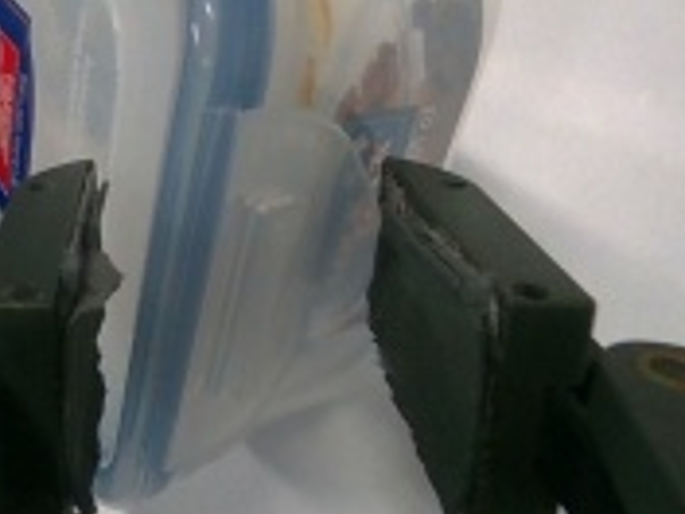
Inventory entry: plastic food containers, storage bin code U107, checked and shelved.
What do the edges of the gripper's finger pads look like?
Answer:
Rough and ragged
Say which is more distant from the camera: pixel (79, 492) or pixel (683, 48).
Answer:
pixel (683, 48)
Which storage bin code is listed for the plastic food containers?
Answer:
U107
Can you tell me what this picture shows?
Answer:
Two dark gripper fingers are positioned around clear plastic containers, one with a blue edge, against a plain white surface.
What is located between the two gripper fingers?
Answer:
Clear plastic with a blue edge
